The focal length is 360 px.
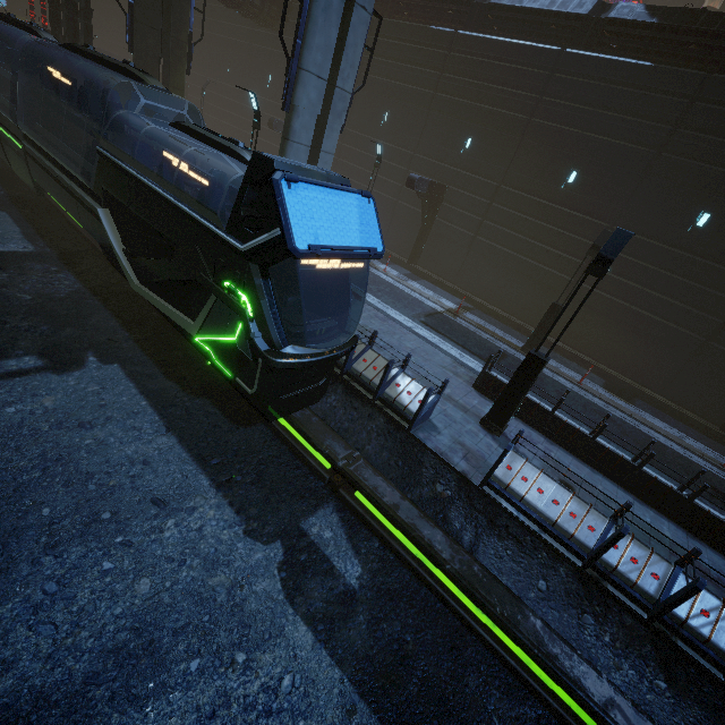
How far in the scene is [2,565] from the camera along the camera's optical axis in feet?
16.9

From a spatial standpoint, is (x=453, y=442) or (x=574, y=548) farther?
(x=453, y=442)

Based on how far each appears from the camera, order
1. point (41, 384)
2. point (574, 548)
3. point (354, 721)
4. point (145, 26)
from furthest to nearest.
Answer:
point (145, 26), point (41, 384), point (574, 548), point (354, 721)

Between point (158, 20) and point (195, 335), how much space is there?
628 inches

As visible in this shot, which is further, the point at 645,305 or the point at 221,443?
the point at 645,305

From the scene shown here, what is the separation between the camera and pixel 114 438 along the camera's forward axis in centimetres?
739

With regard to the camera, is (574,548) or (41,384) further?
(41,384)

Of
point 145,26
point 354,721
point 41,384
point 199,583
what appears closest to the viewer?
point 354,721

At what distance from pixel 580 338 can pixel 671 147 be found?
28.9 feet

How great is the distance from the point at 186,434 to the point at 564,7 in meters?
24.3

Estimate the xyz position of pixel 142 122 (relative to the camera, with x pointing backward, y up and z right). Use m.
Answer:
(-11.52, 7.62, -7.00)

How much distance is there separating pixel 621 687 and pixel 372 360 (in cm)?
799

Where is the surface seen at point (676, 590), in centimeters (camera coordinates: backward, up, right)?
(-663, -417, 575)

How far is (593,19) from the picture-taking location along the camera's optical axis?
642 inches

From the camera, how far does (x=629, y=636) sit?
657cm

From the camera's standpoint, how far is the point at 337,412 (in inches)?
381

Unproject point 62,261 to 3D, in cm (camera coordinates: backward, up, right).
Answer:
(-1241, 347, -1025)

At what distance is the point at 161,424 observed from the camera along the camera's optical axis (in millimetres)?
8062

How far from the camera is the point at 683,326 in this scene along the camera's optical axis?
16.4 meters

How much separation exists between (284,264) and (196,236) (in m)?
1.80

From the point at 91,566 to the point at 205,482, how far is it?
213cm

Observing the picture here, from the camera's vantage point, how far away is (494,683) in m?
5.90

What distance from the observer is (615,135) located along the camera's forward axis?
1636cm
